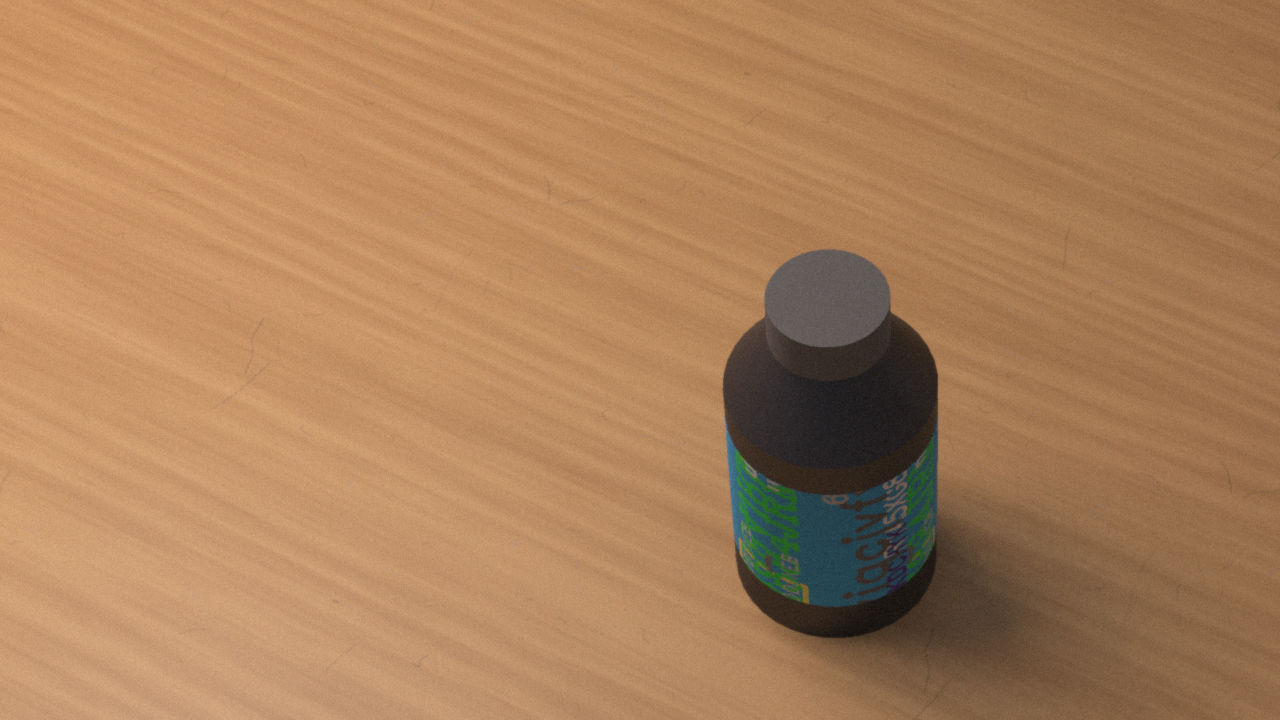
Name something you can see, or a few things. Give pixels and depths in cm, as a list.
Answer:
- bottle (832, 451): 76.4 cm

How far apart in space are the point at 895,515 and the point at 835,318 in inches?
2.48

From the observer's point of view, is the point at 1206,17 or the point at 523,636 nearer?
the point at 523,636

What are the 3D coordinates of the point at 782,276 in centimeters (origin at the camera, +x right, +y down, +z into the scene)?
(3.4, -2.0, 76.0)

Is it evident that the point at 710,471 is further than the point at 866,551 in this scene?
Yes

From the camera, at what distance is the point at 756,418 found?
2.525ft

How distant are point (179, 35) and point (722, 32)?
0.547 ft

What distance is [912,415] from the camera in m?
0.769

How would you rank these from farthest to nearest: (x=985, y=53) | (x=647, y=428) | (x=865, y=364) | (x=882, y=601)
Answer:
1. (x=985, y=53)
2. (x=647, y=428)
3. (x=882, y=601)
4. (x=865, y=364)

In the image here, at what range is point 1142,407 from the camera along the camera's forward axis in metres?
0.863

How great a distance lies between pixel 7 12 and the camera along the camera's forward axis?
3.233 feet

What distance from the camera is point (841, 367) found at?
753 mm

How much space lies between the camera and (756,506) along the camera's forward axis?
0.792 m

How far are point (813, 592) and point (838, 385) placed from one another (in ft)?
0.240

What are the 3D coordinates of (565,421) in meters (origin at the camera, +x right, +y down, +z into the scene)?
(-0.020, 0.017, 0.873)

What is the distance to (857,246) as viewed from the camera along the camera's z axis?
90.4 centimetres

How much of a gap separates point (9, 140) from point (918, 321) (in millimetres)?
280

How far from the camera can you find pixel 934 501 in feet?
2.648
